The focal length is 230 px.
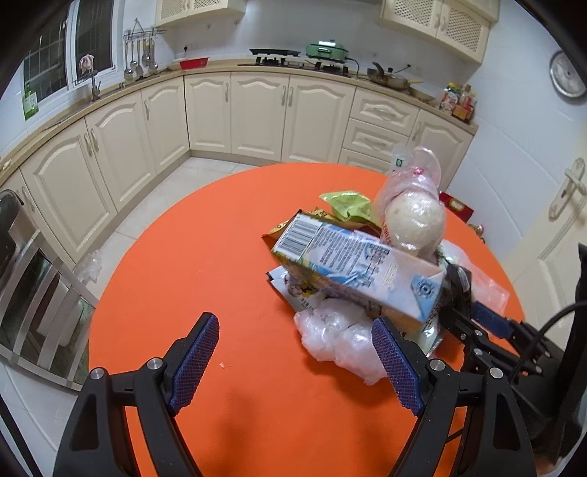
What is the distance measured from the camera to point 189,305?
8.26 inches

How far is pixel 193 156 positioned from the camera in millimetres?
1694

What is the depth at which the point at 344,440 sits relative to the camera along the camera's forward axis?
148 mm

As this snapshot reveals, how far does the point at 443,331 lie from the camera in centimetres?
18.0

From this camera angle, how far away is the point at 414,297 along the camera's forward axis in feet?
0.476

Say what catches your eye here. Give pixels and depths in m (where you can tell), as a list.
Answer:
- crumpled clear bag (338, 337)
- round orange table (183, 293): 0.217 m
- milk carton (352, 267)
- green wrapper (349, 207): 0.283 m

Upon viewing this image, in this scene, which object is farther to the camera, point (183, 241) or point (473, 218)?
point (473, 218)

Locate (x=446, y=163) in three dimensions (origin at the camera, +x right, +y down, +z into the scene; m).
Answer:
(1.026, -0.638, 1.220)

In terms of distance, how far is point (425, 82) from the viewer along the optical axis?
1184mm

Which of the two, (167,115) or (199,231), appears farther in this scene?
(167,115)

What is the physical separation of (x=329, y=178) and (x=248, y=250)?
0.210 metres

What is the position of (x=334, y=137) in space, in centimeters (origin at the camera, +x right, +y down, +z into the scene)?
(26.6, -78.7, 135.2)

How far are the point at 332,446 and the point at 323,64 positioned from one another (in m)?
1.740

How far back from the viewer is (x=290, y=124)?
1.351 metres

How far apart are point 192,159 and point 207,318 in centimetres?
196.5

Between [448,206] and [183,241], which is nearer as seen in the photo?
[183,241]

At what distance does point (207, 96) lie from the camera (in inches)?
49.31

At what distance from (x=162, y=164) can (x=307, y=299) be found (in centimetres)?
167.3
